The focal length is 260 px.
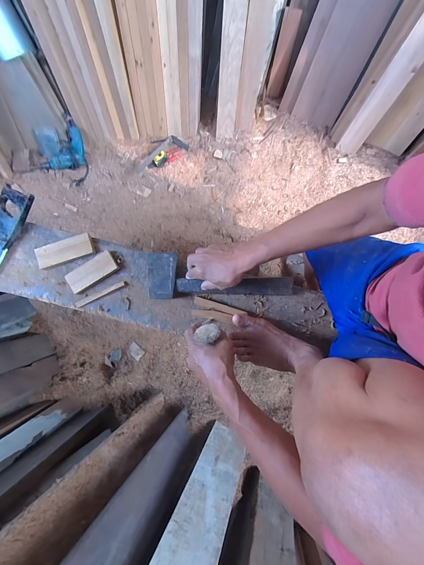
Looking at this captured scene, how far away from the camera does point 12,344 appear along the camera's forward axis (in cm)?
100.3

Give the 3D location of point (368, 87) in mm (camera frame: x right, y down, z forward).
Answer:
(671, -839, 1108)

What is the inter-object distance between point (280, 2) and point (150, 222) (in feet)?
3.67

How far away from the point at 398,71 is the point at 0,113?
165.7 centimetres

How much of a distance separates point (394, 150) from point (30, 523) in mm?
1914

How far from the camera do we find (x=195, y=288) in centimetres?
59.6

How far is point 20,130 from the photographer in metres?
1.21

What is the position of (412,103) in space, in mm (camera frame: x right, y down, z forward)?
(880, -787, 1135)

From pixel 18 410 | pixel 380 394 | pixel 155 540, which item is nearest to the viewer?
pixel 380 394

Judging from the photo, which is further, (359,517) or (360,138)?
(360,138)

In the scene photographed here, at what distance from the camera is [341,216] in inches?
14.90

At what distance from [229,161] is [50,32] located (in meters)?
0.83

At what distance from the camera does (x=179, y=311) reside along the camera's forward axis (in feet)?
2.03

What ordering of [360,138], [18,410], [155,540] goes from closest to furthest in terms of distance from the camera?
[155,540], [18,410], [360,138]

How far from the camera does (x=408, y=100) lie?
3.679ft

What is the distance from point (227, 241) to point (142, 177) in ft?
1.78

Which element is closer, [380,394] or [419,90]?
[380,394]

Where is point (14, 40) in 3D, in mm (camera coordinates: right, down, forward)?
(-827, -1015, 1082)

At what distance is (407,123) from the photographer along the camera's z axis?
1212 millimetres

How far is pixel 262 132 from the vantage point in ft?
4.40

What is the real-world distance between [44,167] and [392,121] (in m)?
1.68

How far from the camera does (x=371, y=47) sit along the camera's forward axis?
119.7 cm
